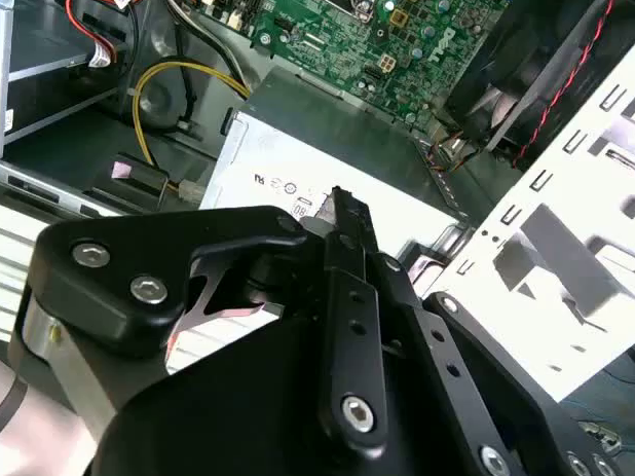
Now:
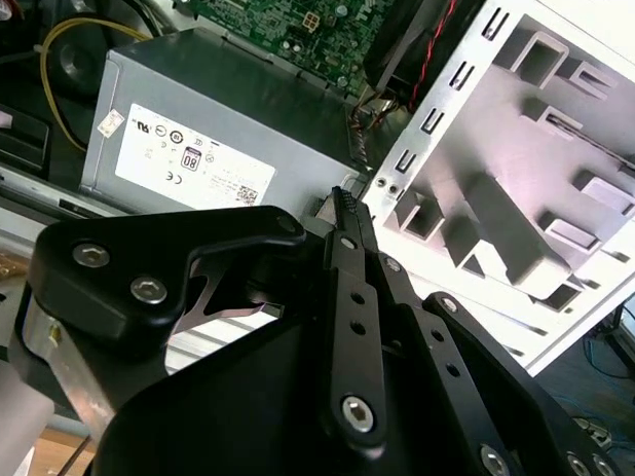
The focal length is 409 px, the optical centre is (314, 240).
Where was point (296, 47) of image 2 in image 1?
[370, 87]
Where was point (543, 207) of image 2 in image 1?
[593, 234]
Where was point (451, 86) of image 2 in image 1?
[564, 151]
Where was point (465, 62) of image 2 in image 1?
[580, 130]
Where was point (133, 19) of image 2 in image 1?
[213, 59]
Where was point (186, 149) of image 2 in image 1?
[298, 199]
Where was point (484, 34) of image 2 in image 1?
[601, 106]
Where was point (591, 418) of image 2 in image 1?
[601, 422]
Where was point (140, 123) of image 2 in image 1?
[257, 176]
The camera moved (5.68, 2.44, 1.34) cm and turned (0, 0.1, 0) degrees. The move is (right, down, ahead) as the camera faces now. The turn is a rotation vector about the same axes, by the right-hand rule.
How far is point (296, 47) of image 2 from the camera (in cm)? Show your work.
Same point in image 1: (370, 87)
Lens distortion: small
With the camera's turn undone = (370, 87) rotated by (0, -0.1, 0) degrees = (369, 87)
Disparity in x = 369 - 296 = 73 px
Pixels from centre = 369 - 314 = 55 px
Depth = (focal length * move right - pixels from centre * move ahead) / disparity = (409 * 5.68 - 55 * 1.34) / 73 = (2323.12 - 73.7) / 73 = 2249.42 / 73 = 30.8 cm
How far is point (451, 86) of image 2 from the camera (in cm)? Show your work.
Same point in image 1: (564, 151)
Lens distortion: small
With the camera's turn undone = (564, 151) rotated by (0, -0.1, 0) degrees = (563, 151)
Disparity in x = 563 - 451 = 112 px
Pixels from centre = 563 - 314 = 249 px
Depth = (focal length * move right - pixels from centre * move ahead) / disparity = (409 * 5.68 - 249 * 1.34) / 112 = (2323.12 - 333.66) / 112 = 1989.46 / 112 = 17.8 cm
